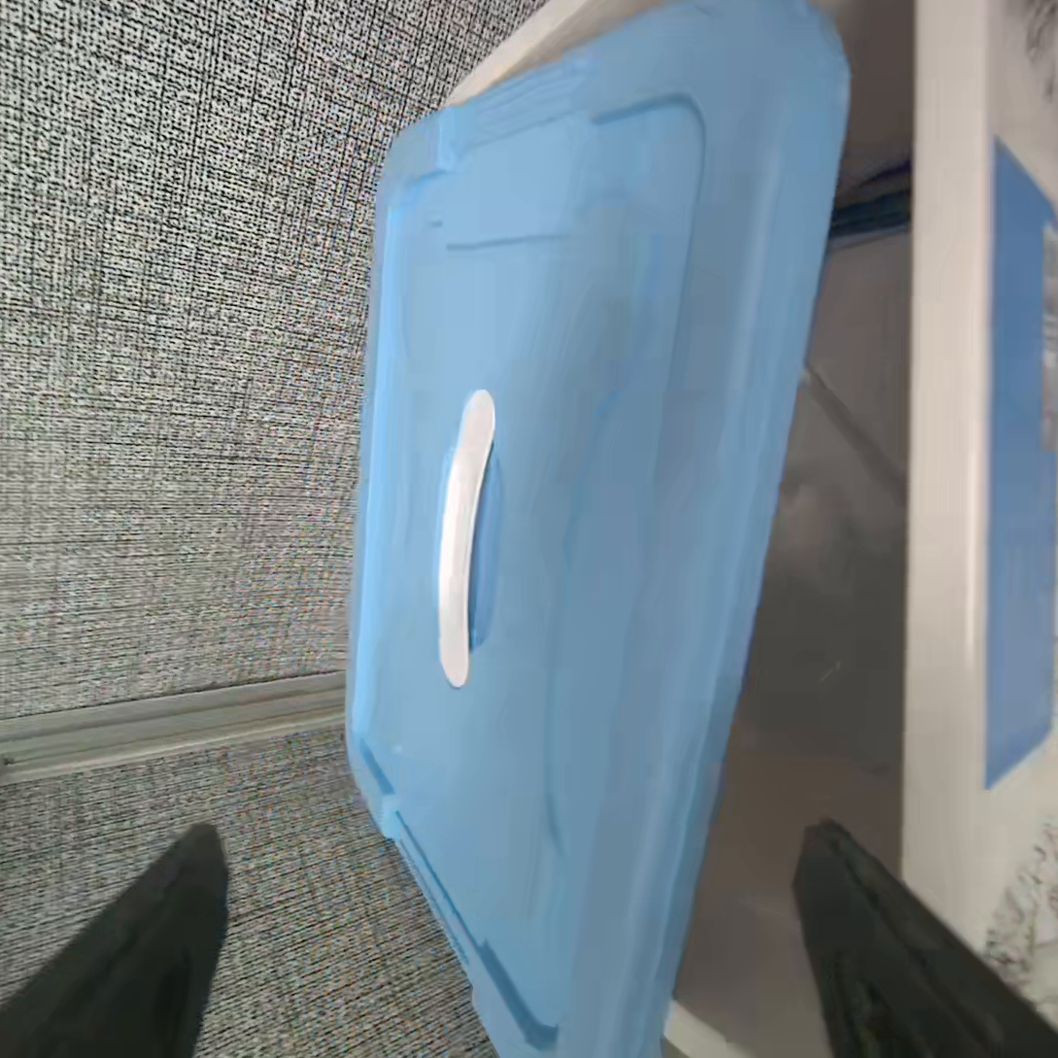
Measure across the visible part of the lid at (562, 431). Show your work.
Actual span ≈ 32.1 cm
Edges: (466, 971), (637, 18)
Apparent span = sqrt((637 - 466)^2 + (971 - 18)^2) = 968 px
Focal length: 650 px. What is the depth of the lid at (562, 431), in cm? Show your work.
Depth = focal length * actual span / apparent span = 650 * 32.1 / 968 = 21.6 cm
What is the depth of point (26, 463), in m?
0.51
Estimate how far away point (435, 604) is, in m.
0.29
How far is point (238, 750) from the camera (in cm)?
71.9
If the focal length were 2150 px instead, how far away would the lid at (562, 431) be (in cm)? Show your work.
Depth = focal length * actual span / apparent span = 2150 * 32.1 / 968 = 71.3 cm
